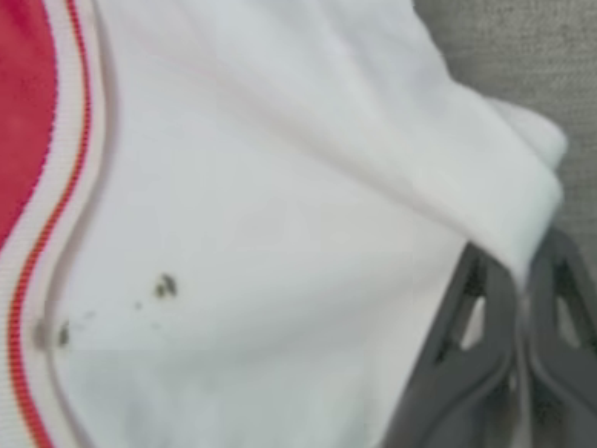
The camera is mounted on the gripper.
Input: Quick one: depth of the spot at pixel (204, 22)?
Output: About 13.2 centimeters
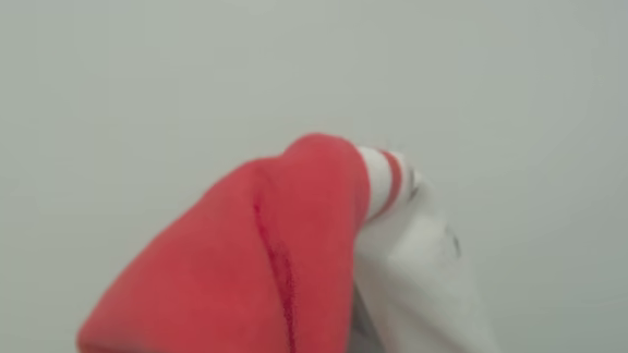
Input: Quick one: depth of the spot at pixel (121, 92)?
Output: About 40.8 centimeters
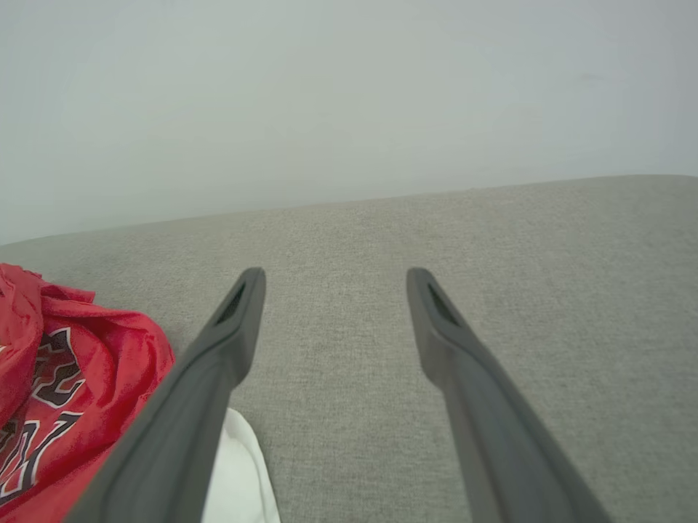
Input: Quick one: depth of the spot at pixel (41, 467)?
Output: About 19.4 centimeters
